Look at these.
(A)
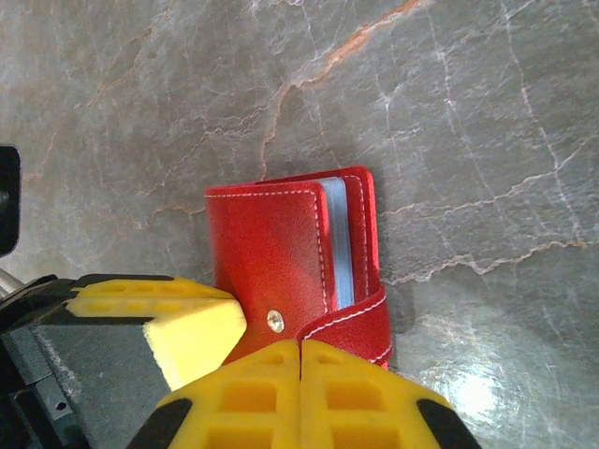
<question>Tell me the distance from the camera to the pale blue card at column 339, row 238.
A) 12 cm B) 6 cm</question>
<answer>A</answer>
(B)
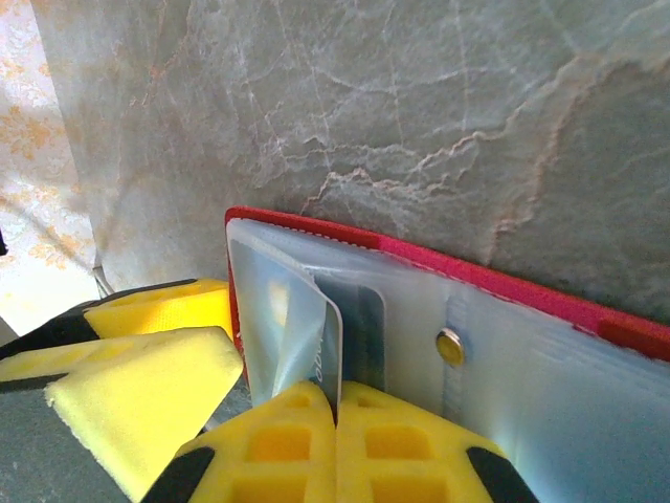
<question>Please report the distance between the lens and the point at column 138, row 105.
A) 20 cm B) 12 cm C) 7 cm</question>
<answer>A</answer>
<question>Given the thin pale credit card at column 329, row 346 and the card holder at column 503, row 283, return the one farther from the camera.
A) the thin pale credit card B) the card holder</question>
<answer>A</answer>
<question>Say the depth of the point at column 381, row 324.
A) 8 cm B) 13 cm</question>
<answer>A</answer>
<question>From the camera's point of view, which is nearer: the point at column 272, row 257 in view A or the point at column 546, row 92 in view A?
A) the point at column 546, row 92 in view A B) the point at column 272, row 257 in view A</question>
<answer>A</answer>
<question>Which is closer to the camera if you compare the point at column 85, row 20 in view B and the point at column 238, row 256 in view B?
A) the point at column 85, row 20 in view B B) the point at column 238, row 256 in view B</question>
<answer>B</answer>
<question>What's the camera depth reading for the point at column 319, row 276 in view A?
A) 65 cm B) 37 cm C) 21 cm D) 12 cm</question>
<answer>D</answer>
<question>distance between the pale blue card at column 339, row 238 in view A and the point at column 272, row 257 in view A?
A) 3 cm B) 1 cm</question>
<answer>A</answer>
